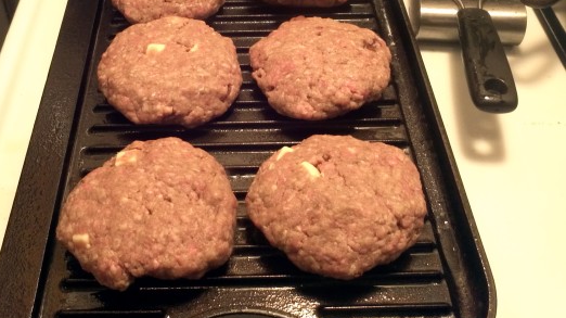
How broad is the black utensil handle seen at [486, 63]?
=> 30 millimeters
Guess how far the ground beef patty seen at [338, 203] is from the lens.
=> 531 millimeters
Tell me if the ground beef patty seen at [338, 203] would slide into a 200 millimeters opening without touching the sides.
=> yes
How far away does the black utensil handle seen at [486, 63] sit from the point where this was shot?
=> 605 millimeters
